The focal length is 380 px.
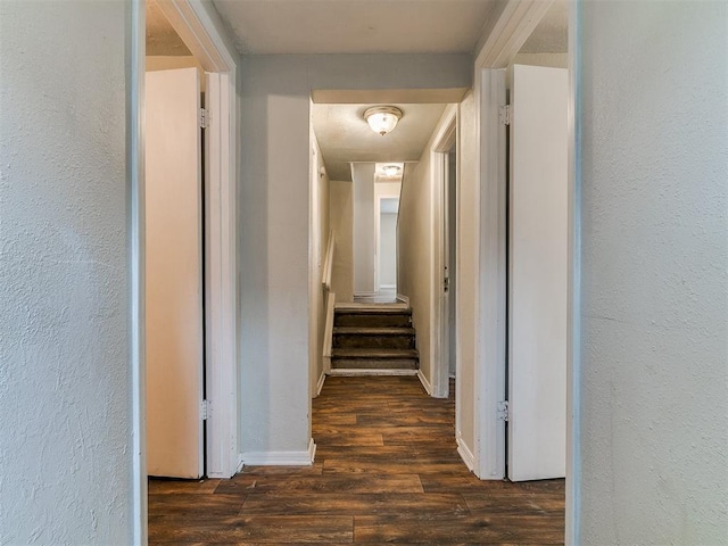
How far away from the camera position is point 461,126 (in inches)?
86.4

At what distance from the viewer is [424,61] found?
2.00m

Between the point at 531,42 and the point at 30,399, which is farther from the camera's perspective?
the point at 531,42

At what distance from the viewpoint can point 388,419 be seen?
2.65 meters

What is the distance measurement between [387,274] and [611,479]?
8.56 meters

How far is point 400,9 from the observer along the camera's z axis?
1.63 metres

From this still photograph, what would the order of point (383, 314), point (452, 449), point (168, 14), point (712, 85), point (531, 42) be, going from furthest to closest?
point (383, 314) > point (452, 449) > point (531, 42) > point (168, 14) > point (712, 85)

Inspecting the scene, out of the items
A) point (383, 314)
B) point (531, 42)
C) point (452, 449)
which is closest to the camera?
point (531, 42)

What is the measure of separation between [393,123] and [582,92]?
1803mm

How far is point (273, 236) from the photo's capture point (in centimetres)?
200

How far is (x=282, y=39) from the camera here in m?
1.85

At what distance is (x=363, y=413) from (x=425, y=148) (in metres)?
2.33

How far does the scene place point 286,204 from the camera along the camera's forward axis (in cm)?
201

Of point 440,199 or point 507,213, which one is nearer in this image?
point 507,213

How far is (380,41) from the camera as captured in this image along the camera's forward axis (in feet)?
6.14

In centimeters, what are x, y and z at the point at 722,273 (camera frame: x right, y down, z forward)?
(60, 0, 63)

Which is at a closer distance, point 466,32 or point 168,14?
point 168,14

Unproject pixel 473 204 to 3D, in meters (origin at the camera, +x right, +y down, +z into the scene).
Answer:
(0.57, -0.36, 1.96)

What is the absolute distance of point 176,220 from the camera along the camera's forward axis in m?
1.79

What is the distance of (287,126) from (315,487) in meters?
1.81

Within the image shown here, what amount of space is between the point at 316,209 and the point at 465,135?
1.51 metres

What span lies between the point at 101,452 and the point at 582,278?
128 cm

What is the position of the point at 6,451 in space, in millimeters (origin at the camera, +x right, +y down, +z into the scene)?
(-630, 313, 664)
